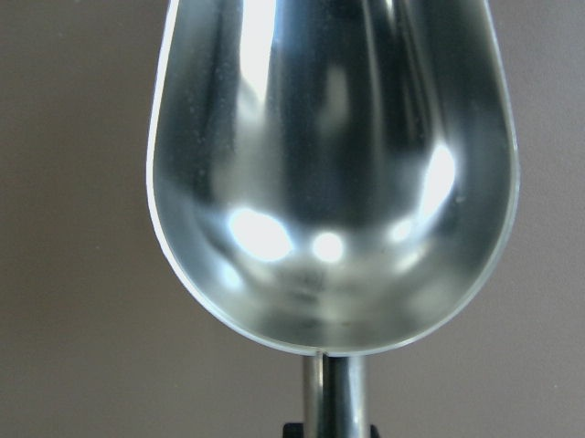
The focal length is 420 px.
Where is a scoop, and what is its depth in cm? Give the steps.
Location: (332, 166)
Endpoints: (152, 218), (512, 218)
Apparent size = 512 - 152 = 360 px
True size: about 9.5 cm
Distance from the camera = focal length * true size / apparent size = 420 * 9.5 / 360 = 11.1 cm
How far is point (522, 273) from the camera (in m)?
0.198
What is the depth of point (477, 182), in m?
0.110
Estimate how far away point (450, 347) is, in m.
0.204
